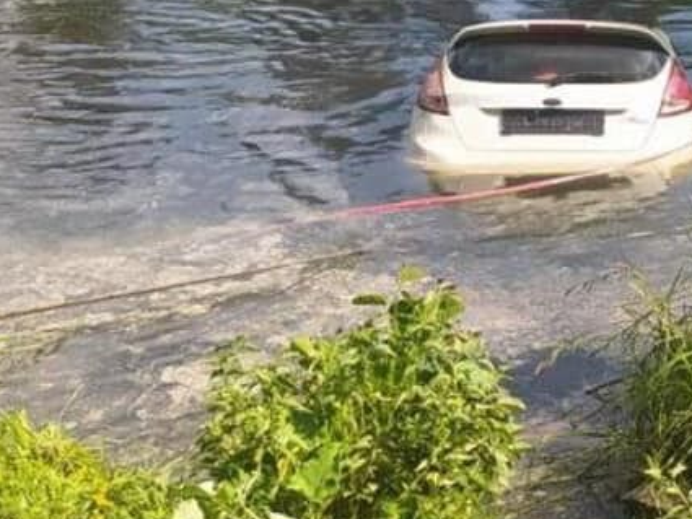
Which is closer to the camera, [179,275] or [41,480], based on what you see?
[41,480]

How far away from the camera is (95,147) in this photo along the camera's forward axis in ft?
51.9

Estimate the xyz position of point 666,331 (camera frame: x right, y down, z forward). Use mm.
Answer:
(1460, 326, 8204)

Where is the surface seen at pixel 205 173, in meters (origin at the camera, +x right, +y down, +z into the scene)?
(-1.18, -0.73, 15.03)

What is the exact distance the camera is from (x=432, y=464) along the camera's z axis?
7.23m

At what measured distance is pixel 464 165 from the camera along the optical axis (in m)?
13.3

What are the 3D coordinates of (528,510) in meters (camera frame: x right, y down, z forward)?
(0.82, 1.12, 8.05)

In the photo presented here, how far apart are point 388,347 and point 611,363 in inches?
112

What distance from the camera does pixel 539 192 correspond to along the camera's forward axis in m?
13.4

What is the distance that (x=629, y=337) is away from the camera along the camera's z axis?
8875mm

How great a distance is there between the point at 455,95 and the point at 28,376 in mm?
4374

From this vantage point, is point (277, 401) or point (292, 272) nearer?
point (277, 401)

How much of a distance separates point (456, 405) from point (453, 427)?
0.09 metres

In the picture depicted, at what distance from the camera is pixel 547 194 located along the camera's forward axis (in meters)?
13.5

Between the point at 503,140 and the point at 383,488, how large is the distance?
240 inches

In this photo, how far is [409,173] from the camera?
1436cm

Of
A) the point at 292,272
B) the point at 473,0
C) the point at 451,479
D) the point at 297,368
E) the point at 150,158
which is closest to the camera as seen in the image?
the point at 451,479

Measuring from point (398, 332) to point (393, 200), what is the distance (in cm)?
646

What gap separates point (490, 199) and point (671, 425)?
5864mm

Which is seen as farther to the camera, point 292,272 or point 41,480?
point 292,272

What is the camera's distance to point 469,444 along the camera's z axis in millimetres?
7251

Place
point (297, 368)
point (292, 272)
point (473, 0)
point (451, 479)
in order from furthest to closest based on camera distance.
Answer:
1. point (473, 0)
2. point (292, 272)
3. point (297, 368)
4. point (451, 479)

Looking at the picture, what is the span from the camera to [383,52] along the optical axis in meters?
18.9
